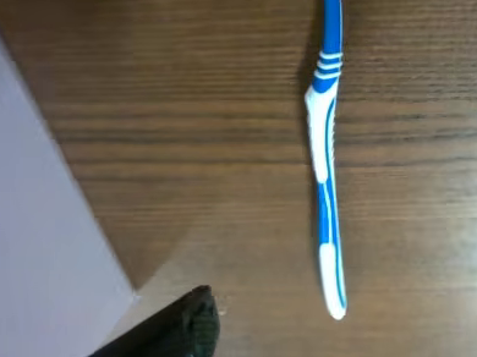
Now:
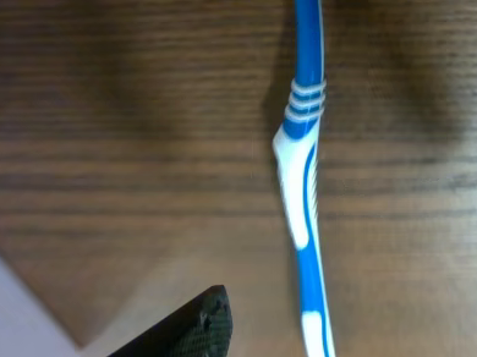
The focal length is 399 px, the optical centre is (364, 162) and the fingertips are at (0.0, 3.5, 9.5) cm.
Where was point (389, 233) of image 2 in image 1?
[388, 179]
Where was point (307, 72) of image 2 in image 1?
[330, 43]
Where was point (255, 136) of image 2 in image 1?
[289, 97]
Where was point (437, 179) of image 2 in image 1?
[424, 132]
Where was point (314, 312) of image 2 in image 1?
[330, 244]
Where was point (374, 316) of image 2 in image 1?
[378, 256]
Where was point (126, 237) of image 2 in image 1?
[186, 183]
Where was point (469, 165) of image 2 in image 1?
[447, 121]
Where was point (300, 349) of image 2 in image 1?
[317, 281]
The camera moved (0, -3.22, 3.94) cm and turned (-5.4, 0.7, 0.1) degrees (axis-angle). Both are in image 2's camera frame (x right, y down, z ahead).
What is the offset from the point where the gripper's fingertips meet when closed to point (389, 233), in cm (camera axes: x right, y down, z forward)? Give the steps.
In image 1: (388, 179)
Lens distortion: small
Corrected for the turn = (388, 179) rotated by (5.4, -0.7, -0.1) degrees = (383, 141)
Disparity in y = 141 - 233 = -92 px
Pixels from centre = 141 - 162 = -21 px
Depth = (focal length * move down - pixels from centre * move ahead) / disparity = (399 * (-3.22) - (-21) * 3.94) / (-92) = (-1284.78 - (-82.74)) / (-92) = -1202.04 / (-92) = 13.1 cm
Right of the camera = (x - centre x) * depth / focal length = (389 - 364) * 13.1 / 399 = 0.8 cm
Down from the camera = (y - centre y) * depth / focal length = (233 - 162) * 13.1 / 399 = 2.3 cm
From the fingertips = (right, down, depth) - fingertips = (0.8, 2.3, 13.1) - (0.0, 3.5, 9.5) = (0.8, -1.2, 3.6) cm
Between the fingers? no
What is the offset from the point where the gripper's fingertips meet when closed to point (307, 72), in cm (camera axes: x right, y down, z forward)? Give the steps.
In image 1: (330, 43)
Lens distortion: small
Corrected for the turn = (330, 43) rotated by (5.4, -0.7, -0.1) degrees = (324, 1)
Disparity in y = 1 - 72 = -71 px
Pixels from centre = 1 - 162 = -161 px
Depth = (focal length * move down - pixels from centre * move ahead) / disparity = (399 * (-3.22) - (-161) * 3.94) / (-71) = (-1284.78 - (-634.34)) / (-71) = -650.44 / (-71) = 9.2 cm
Right of the camera = (x - centre x) * depth / focal length = (307 - 364) * 9.2 / 399 = -1.3 cm
Down from the camera = (y - centre y) * depth / focal length = (72 - 162) * 9.2 / 399 = -2.1 cm
From the fingertips = (right, down, depth) - fingertips = (-1.3, -2.1, 9.2) - (0.0, 3.5, 9.5) = (-1.3, -5.6, -0.3) cm
Between the fingers? no
